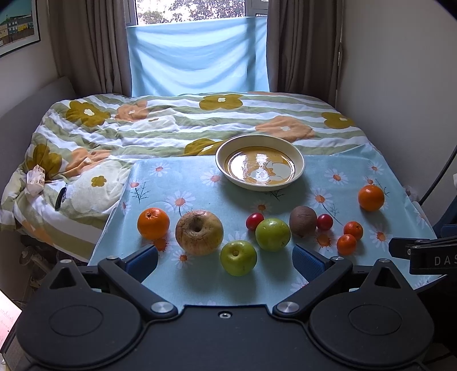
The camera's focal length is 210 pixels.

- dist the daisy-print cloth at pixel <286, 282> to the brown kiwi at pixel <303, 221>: 10.5 cm
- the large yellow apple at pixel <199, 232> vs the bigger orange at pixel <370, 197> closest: the large yellow apple
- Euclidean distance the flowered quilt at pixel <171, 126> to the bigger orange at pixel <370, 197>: 97.6 cm
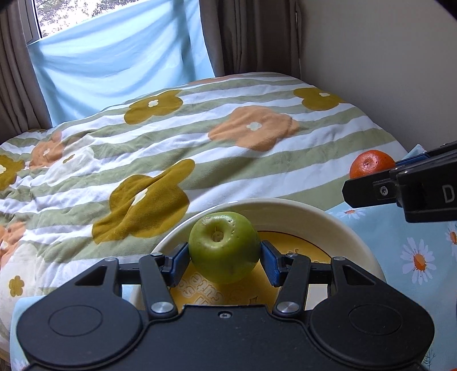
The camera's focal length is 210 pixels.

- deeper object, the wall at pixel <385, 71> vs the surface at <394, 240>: the wall at pixel <385, 71>
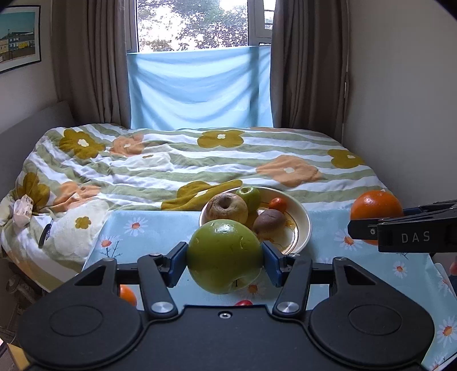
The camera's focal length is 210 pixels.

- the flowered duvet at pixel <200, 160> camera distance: 102.2 cm
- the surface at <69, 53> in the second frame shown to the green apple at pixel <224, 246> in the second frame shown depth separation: 66.4 cm
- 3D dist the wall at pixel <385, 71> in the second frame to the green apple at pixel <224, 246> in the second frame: 97.4 cm
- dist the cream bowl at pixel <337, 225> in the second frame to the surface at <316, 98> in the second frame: 79.9 cm
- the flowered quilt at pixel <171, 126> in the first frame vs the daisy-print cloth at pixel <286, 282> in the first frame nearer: the daisy-print cloth
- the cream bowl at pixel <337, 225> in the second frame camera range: 16.4 cm
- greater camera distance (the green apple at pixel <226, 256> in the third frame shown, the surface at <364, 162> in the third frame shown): the surface at <364, 162> in the third frame shown
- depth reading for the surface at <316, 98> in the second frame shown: 76.5 cm
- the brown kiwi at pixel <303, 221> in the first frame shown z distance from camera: 33.6 cm
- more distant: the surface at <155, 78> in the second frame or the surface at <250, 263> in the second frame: the surface at <155, 78> in the second frame
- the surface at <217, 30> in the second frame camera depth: 93.0 cm
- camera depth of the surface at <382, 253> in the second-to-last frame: 17.3 cm
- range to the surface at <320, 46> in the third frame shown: 108.2 cm
